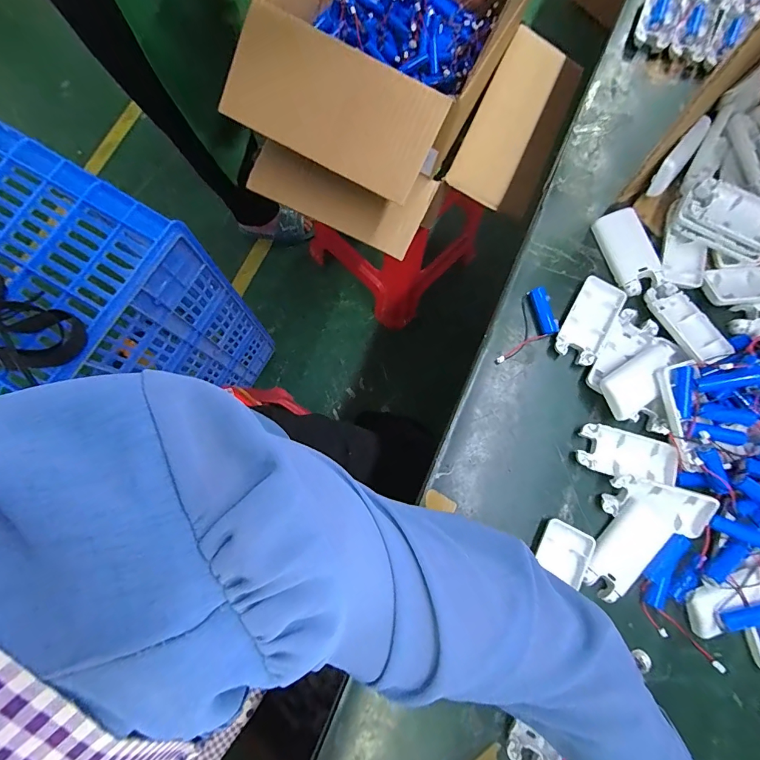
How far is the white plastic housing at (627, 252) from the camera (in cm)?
42.9
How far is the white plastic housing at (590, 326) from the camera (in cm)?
41.7
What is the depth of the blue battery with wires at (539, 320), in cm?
41.8
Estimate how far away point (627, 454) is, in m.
0.384
